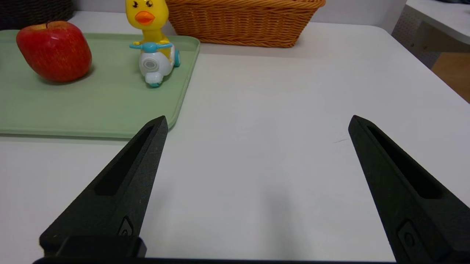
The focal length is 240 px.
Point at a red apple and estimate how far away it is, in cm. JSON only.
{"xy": [53, 45], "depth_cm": 29.6}
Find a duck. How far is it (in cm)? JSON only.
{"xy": [147, 12], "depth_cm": 28.2}
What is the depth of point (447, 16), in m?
0.624
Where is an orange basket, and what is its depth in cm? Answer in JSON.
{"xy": [265, 23], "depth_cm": 40.6}
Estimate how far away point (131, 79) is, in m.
0.346
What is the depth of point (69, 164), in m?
0.232
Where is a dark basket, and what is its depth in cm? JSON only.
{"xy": [23, 13], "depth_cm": 44.4}
